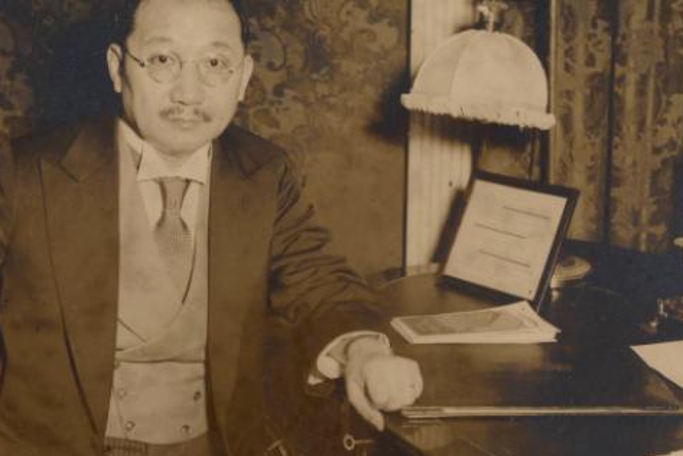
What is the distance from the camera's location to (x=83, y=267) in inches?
52.7

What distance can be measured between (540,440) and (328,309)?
0.43 m

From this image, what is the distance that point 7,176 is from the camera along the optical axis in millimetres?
1303

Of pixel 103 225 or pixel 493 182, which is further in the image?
pixel 493 182

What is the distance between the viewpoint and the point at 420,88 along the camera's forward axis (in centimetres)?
174

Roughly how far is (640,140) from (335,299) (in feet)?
2.97

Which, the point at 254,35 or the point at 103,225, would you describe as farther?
the point at 254,35

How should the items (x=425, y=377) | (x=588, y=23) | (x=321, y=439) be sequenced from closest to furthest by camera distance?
(x=425, y=377), (x=321, y=439), (x=588, y=23)

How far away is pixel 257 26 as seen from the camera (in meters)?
2.02

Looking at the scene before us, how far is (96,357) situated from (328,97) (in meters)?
0.96

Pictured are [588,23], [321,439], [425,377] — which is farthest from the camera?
[588,23]

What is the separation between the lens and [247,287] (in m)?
1.44

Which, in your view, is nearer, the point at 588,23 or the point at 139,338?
the point at 139,338

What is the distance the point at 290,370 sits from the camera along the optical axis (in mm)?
1647

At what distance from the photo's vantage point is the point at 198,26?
1.32 m

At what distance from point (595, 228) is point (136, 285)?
1.17m

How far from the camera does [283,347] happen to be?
157 centimetres

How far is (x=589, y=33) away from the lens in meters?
2.02

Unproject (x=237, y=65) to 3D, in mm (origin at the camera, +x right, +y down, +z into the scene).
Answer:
(-159, -248, 1379)

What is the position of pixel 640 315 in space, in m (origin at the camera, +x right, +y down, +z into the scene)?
(0.54, 0.16, 1.64)

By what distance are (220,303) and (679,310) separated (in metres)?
0.78

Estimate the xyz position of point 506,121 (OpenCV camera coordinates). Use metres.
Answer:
(0.29, -0.19, 1.63)

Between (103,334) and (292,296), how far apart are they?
318 mm
